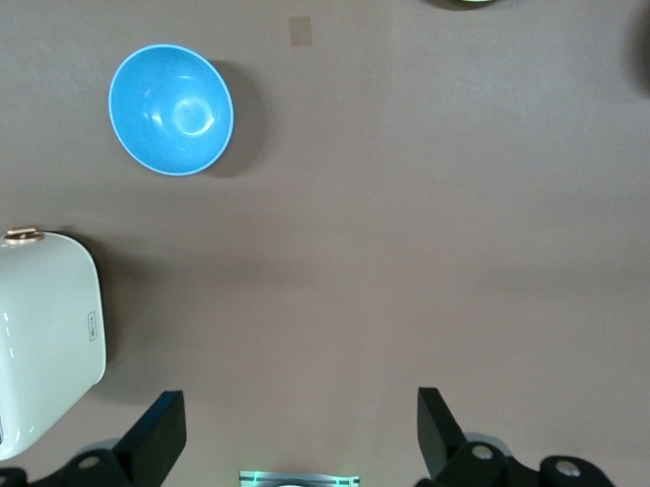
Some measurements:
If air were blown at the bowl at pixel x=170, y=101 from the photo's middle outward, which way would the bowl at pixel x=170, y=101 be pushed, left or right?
left
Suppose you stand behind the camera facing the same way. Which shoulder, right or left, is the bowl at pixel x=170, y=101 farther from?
right
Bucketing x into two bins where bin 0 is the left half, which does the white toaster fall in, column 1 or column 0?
column 0
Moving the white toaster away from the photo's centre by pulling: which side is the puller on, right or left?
left
